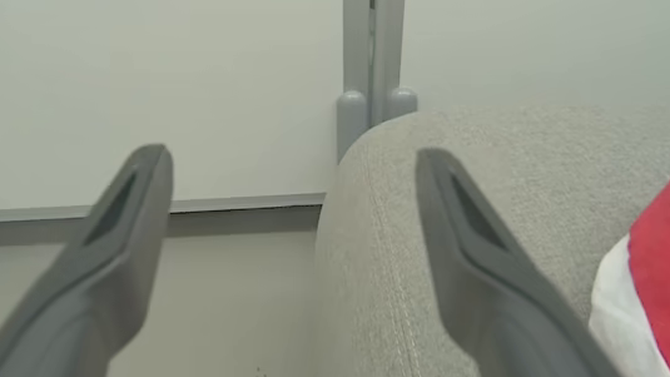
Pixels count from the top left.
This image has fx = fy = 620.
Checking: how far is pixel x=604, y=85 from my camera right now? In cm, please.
Estimated at 83 centimeters.
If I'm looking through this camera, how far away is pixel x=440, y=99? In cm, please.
It's 83 centimeters away.
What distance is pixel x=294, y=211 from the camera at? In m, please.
Estimated at 0.99 meters.
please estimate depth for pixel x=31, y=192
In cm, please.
It's about 85 centimeters away.
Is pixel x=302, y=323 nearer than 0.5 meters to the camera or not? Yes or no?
no
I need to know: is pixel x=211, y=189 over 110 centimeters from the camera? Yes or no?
no
